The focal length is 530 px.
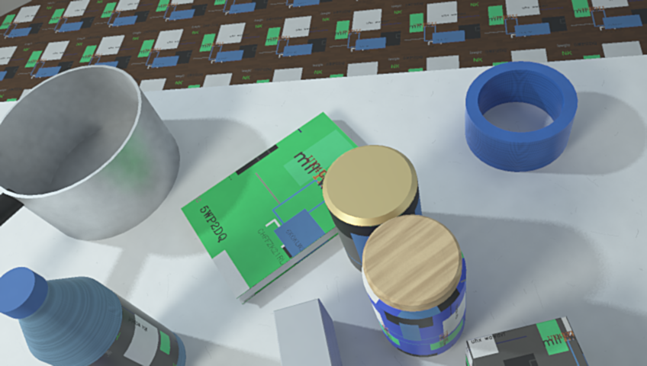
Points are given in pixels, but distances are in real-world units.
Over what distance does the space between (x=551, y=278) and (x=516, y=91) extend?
0.196 metres

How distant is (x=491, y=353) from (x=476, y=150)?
217mm

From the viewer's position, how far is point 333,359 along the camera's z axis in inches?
15.98

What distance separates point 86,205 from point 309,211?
21.7 cm

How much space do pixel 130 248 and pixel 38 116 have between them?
0.192 m

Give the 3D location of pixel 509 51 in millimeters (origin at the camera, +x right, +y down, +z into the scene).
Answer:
(636, -451, 1821)

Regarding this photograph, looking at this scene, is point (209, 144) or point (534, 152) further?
point (209, 144)

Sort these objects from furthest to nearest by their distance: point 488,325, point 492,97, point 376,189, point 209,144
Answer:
point 209,144 > point 492,97 > point 488,325 > point 376,189

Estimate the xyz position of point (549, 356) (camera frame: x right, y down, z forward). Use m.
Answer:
(0.151, 0.116, 0.355)

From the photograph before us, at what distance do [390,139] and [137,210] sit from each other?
0.906 feet

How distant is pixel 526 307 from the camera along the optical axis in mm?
440

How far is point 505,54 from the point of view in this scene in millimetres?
1818

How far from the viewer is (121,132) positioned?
0.649 meters

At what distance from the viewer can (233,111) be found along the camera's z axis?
2.077ft

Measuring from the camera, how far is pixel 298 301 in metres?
0.486

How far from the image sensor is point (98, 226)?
54.9 centimetres

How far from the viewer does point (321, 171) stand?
53.8 centimetres

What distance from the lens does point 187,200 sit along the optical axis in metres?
0.576

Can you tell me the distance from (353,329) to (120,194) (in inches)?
10.45

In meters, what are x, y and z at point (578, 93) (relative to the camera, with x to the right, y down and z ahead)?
(0.260, -0.091, 0.542)

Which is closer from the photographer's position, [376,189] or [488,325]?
[376,189]

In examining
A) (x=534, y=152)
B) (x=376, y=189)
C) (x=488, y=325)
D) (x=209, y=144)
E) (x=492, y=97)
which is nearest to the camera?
(x=376, y=189)

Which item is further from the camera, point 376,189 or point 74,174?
point 74,174
